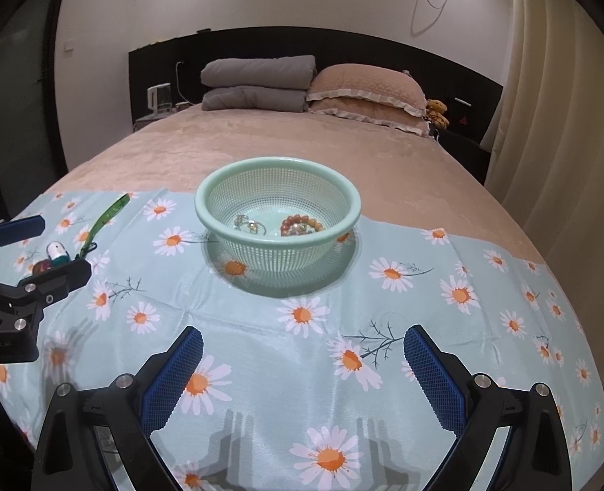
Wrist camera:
<question>What is the depth value of the surface at 135,321? Give it in centimetres.</question>
<answer>22.3</answer>
<question>I'm trying to tell which is farther from the camera, the surface at 264,441 or the daisy-print cloth at 403,313.</question>
<answer>daisy-print cloth at 403,313</answer>
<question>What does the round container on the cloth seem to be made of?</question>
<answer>Light green plastic</answer>
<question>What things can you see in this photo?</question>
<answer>There is a bed with pillows and folded grey bedding, a flowered cloth, a pale green basket holding bracelets, a small trinket with a green strap, a curtain, and gripper parts.</answer>
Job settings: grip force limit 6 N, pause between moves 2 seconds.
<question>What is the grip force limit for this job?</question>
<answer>The grip force limit is 6 N.</answer>
<question>Estimate depth: the spot at 105,220. Give it in centimetres.</question>
<answer>34.9</answer>
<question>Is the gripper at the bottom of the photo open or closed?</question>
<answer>The gripper is open, with a wide gap between its two blue-padded fingers.</answer>
